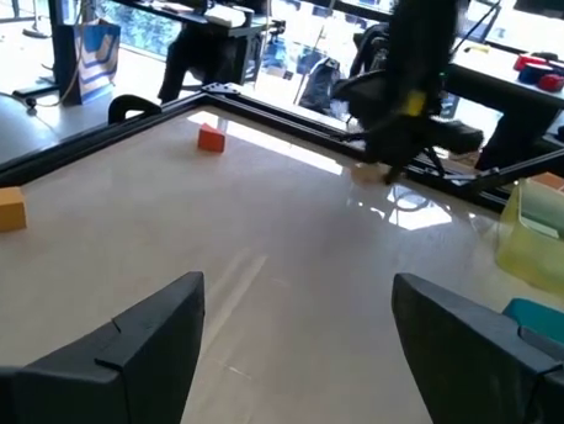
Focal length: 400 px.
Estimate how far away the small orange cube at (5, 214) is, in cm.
39.0
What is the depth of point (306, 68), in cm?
325.5
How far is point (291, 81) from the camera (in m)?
3.34
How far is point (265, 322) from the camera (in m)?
0.37
